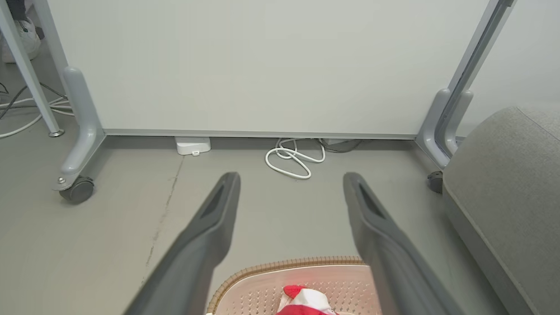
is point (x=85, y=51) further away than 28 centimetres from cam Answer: Yes
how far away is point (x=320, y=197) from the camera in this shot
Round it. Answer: Approx. 72 centimetres
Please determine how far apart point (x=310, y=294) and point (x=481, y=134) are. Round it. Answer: Approx. 48 centimetres
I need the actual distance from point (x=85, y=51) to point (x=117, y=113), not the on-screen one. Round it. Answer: Approx. 16 centimetres
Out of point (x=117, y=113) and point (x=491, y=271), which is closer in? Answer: Point (x=491, y=271)
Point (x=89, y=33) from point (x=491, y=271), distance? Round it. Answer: Approx. 94 centimetres
